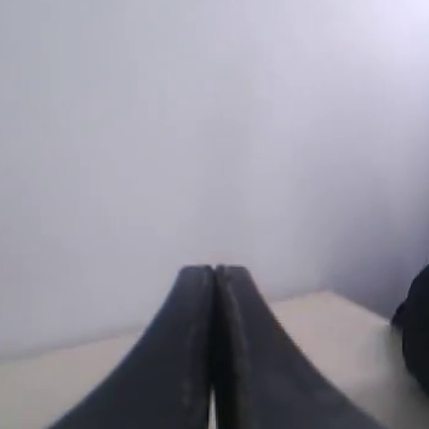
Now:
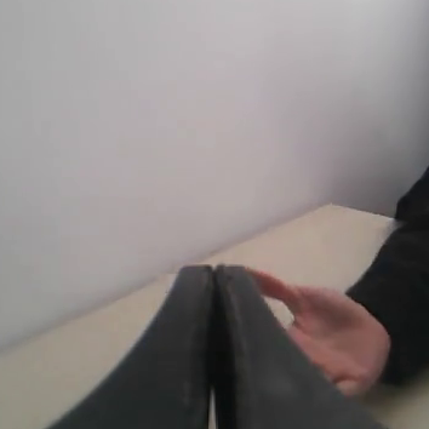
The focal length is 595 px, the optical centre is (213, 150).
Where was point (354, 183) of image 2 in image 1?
[357, 276]
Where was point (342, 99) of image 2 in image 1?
[364, 193]
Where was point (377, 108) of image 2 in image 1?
[395, 209]
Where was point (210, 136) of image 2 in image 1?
[233, 198]
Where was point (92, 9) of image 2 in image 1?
[158, 58]
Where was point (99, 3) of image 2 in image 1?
[166, 54]
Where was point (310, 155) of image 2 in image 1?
[322, 239]
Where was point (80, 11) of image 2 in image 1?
[147, 58]
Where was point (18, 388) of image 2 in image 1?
out of view
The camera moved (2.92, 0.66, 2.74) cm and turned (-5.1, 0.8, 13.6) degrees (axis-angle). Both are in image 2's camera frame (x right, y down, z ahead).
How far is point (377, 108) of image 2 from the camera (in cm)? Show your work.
Match in image 1: (395, 209)
Lens distortion: small
Corrected for the turn = (395, 209) rotated by (5.1, -0.8, -13.6) degrees = (388, 113)
Disparity in x = 388 - 377 = 11 px
Pixels from centre = 388 - 213 = 175 px
Depth = (focal length * move right - pixels from centre * move ahead) / disparity = (595 * 2.92 - 175 * 2.74) / 11 = (1737.4 - 479.5) / 11 = 1257.9 / 11 = 114.4 cm
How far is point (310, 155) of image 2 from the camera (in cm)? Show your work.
Match in image 1: (322, 239)
Lens distortion: small
Corrected for the turn = (322, 239) rotated by (5.1, -0.8, -13.6) degrees = (324, 159)
Disparity in x = 324 - 310 = 14 px
Pixels from centre = 324 - 213 = 111 px
Depth = (focal length * move right - pixels from centre * move ahead) / disparity = (595 * 2.92 - 111 * 2.74) / 14 = (1737.4 - 304.14) / 14 = 1433.26 / 14 = 102.4 cm
